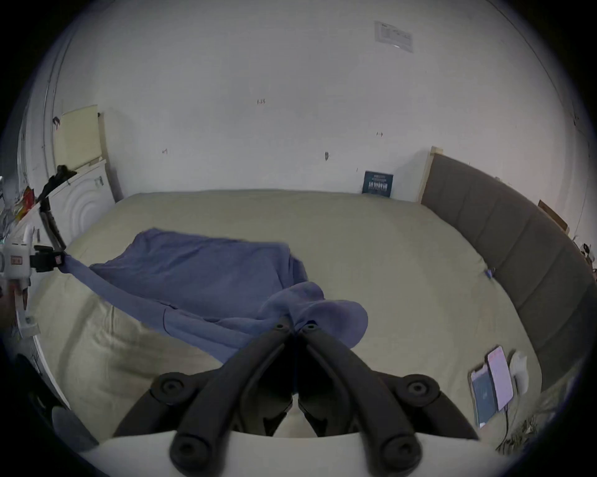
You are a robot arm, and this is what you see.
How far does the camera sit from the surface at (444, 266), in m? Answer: 0.407 m, roughly.
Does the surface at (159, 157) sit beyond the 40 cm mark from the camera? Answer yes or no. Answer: Yes.
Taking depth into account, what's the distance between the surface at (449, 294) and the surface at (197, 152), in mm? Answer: It comes to 1264 mm.
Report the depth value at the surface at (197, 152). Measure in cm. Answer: 83.2 cm, roughly.
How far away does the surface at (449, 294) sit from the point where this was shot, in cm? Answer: It's about 32.9 cm away.
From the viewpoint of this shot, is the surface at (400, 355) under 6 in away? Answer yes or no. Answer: No.
